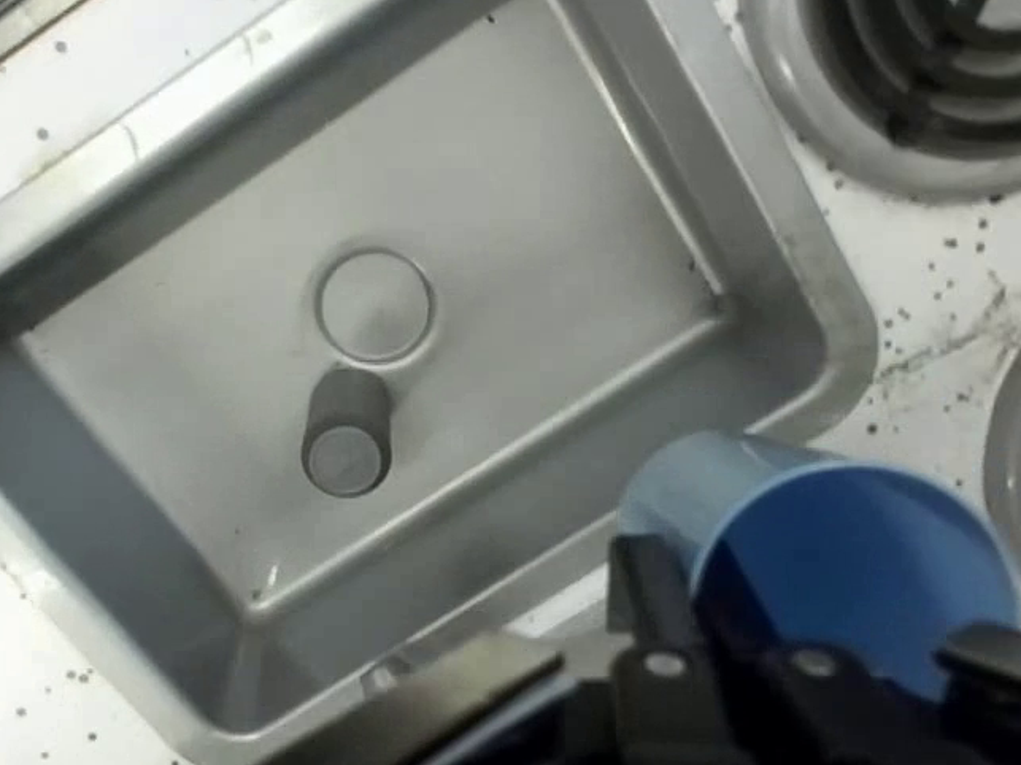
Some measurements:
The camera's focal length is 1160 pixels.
The span of the grey cylinder @ (343, 451) from edge to edge is 26 millimeters.
Along the camera's viewing axis, the blue cup @ (831, 551) is 196 millimeters out.
